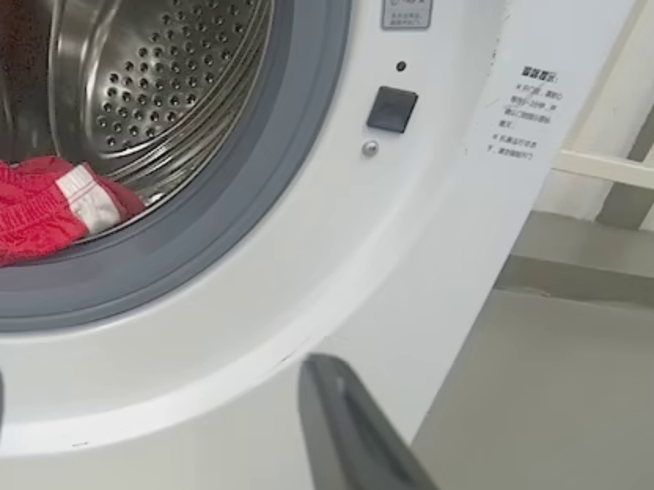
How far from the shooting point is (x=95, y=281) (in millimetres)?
419

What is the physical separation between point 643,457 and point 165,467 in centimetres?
84.8

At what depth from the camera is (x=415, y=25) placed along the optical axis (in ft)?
1.338

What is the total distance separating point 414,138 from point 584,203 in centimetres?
139.3

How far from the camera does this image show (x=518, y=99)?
42.6cm

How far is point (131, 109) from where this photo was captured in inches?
18.54

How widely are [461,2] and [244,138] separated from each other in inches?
5.01

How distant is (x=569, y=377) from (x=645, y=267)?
17.21 inches

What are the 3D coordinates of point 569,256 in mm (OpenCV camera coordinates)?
(437, 27, 1562)

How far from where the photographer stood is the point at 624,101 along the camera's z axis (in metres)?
1.612

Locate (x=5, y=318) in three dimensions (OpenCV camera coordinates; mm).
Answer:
(-184, 44, 411)

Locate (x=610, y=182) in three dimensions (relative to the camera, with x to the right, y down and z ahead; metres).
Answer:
(0.564, -0.123, 1.737)

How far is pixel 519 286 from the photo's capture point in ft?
4.928

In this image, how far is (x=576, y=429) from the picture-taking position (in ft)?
3.750

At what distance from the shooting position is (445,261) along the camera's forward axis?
1.521ft

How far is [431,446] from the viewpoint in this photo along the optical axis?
0.988 metres
